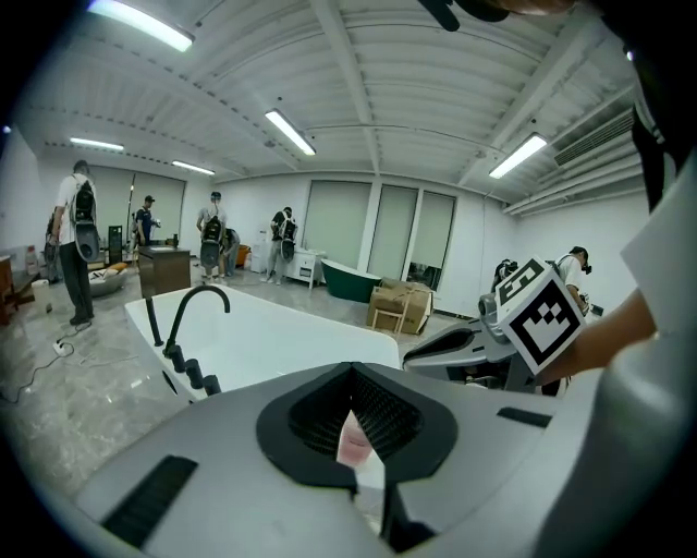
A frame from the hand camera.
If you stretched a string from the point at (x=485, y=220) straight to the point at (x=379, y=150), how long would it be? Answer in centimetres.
The distance from the point at (x=485, y=220) to the point at (x=379, y=150) is 272.3 centimetres.
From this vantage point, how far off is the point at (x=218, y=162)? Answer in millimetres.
The camera is separated from the point at (x=218, y=162) by 3088 millimetres.
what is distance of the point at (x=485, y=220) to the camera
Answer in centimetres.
Looking through the camera, the point at (x=485, y=220) is about 294.3 centimetres away.
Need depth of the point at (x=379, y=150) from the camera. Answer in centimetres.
In this image, the depth of the point at (x=379, y=150) is roughly 266.4 centimetres.
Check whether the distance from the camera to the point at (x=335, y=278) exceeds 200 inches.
no
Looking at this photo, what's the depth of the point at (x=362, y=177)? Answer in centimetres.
In this image, the depth of the point at (x=362, y=177) is roughly 345.9 centimetres.
